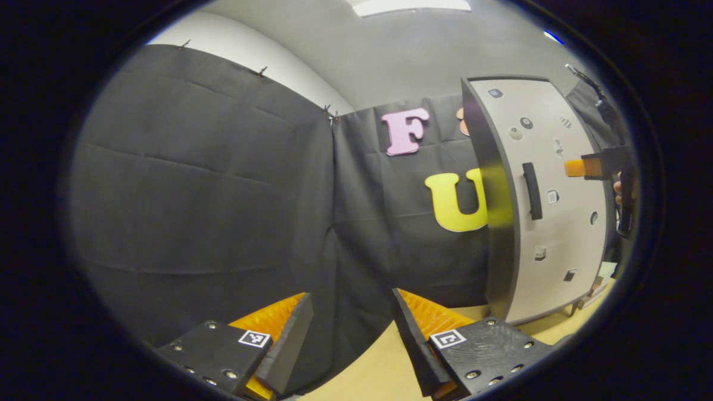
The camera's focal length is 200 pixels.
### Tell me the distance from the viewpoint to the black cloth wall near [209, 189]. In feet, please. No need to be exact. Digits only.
2

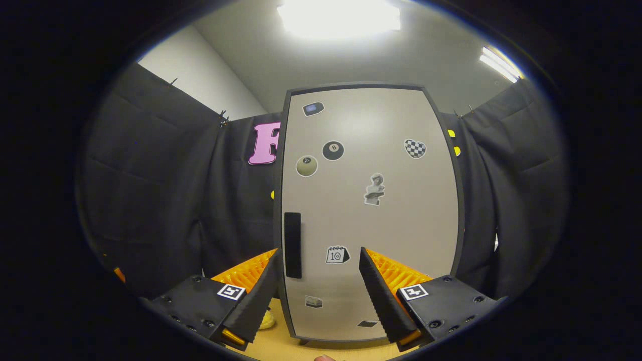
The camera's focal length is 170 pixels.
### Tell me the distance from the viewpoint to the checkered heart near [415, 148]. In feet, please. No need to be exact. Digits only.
1

